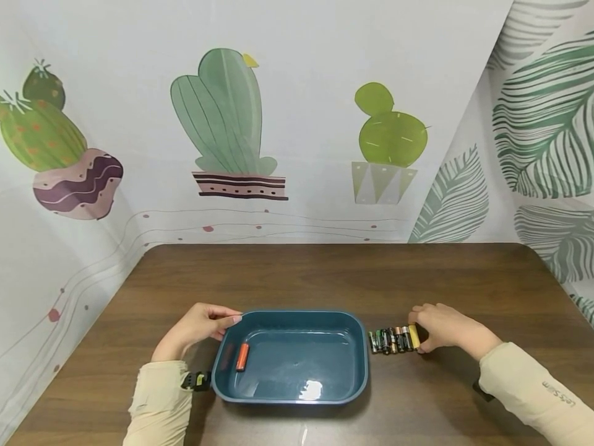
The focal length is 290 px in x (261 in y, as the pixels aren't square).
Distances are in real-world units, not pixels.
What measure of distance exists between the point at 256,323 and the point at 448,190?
0.495 metres

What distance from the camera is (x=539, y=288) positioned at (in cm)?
57.1

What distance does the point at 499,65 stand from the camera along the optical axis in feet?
1.287

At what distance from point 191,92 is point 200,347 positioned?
503mm

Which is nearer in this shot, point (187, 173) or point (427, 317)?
point (427, 317)

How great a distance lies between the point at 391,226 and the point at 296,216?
0.230 m

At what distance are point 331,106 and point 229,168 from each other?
24.9cm

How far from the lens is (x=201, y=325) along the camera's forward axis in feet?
1.581

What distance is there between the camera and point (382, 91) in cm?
44.3

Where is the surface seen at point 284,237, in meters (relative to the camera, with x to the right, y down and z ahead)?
(-0.029, 0.041, 0.761)

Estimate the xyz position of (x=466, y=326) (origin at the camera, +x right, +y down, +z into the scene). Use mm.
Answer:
(254, 172, 407)

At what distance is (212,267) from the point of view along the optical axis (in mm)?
746

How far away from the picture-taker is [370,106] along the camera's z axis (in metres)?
0.465

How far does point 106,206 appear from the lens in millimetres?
646

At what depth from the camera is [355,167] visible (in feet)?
1.837

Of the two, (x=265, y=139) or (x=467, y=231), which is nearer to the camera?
(x=265, y=139)

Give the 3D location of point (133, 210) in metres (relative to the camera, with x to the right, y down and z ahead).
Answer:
(-0.372, -0.033, 0.729)

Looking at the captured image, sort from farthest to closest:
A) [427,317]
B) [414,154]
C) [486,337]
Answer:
1. [414,154]
2. [427,317]
3. [486,337]

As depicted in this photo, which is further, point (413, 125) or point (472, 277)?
point (472, 277)

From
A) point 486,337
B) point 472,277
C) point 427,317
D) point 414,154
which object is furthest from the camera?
point 472,277

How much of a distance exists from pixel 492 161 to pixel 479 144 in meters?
0.059

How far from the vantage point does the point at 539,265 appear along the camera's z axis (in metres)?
0.626

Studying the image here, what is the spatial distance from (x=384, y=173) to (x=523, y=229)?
0.393 metres
